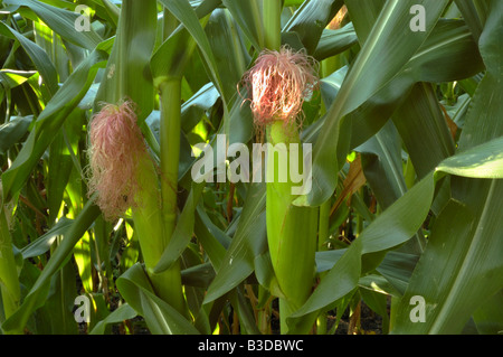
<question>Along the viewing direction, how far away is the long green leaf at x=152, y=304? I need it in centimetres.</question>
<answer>98.0 cm</answer>
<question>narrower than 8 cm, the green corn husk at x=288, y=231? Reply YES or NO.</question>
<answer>YES</answer>
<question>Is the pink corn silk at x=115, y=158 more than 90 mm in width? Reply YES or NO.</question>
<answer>NO</answer>
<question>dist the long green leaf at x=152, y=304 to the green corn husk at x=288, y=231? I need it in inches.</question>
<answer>8.3 in</answer>
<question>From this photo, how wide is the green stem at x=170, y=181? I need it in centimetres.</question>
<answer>1.9 cm</answer>
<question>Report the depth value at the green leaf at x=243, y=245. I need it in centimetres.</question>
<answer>94.9 cm</answer>
